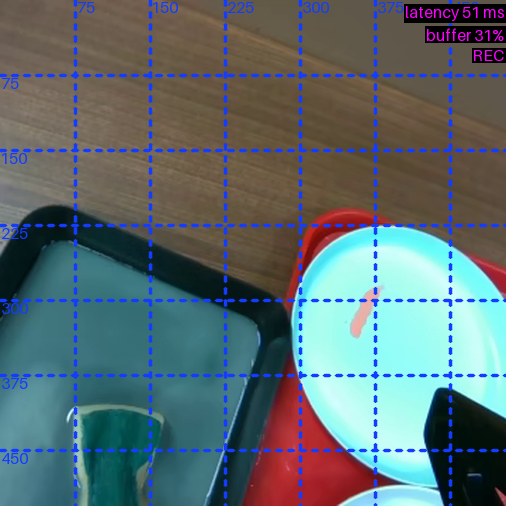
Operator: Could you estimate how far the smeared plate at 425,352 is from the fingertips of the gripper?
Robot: Approx. 30.6 centimetres.
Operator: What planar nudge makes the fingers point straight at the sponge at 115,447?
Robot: Left by 4.8 centimetres / down by 14.5 centimetres.
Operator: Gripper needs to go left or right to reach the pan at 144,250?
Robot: Left.
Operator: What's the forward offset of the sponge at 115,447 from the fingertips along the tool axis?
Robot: Approx. 11.6 centimetres.
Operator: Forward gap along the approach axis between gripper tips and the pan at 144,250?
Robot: Approx. 21.0 centimetres.
